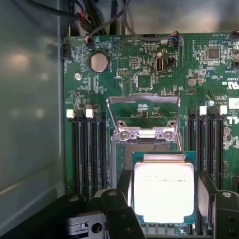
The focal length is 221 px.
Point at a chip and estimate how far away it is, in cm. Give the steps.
Position in the image: (163, 192)
Opposite edges: (161, 153), (161, 223)
Size in pixels = 223 − 153 = 70 px
True size ≈ 4.4 cm
Depth = focal length × true size ÷ size in pixels = 221 × 4.4 ÷ 70 = 13.9 cm
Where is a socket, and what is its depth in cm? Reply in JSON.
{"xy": [146, 146], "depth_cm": 23.2}
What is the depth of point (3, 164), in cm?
15.0
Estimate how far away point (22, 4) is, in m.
0.169
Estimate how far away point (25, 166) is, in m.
0.175
